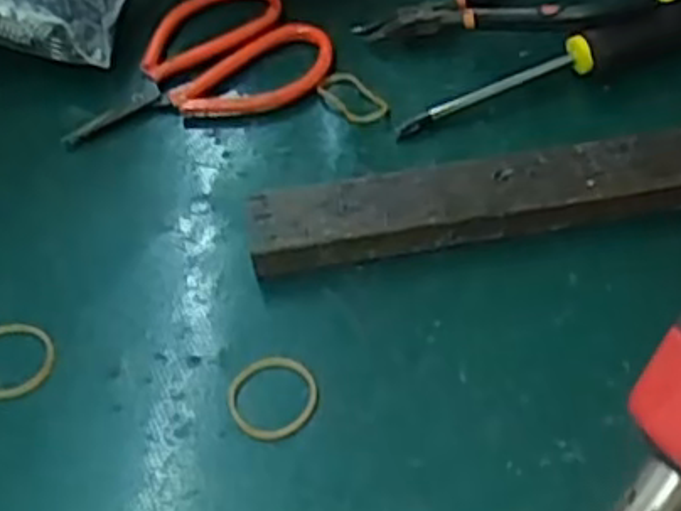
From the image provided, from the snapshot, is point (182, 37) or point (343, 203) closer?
point (343, 203)

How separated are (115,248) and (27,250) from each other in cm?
3.2

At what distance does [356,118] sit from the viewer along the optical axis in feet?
1.367

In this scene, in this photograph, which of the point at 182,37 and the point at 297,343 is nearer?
the point at 297,343

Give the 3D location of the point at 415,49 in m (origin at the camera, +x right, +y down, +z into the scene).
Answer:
(0.034, -0.092, 0.442)

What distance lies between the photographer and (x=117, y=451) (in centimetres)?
32.8

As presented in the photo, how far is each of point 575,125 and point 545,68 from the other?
0.092ft

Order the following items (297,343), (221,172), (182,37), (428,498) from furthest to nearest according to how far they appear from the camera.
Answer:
(182,37), (221,172), (297,343), (428,498)

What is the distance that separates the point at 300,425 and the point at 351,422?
0.016 meters

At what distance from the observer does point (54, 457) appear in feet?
1.067

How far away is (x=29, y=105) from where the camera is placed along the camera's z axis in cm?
43.8

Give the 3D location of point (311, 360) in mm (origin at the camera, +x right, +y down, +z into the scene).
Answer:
(-10, 36, 343)

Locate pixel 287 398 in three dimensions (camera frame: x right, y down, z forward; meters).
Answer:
(-0.017, 0.047, 0.332)

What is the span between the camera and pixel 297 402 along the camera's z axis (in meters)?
0.330

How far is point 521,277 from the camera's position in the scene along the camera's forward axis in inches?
14.04

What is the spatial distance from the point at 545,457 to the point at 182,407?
0.120 metres

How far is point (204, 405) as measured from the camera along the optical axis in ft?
1.098

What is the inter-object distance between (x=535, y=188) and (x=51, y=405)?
18.5 cm

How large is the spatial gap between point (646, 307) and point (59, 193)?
0.230 m

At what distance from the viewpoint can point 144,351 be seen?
351 mm

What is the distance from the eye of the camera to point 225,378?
34.2 centimetres

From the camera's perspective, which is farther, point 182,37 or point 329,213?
point 182,37

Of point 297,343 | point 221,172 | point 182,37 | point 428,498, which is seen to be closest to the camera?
point 428,498
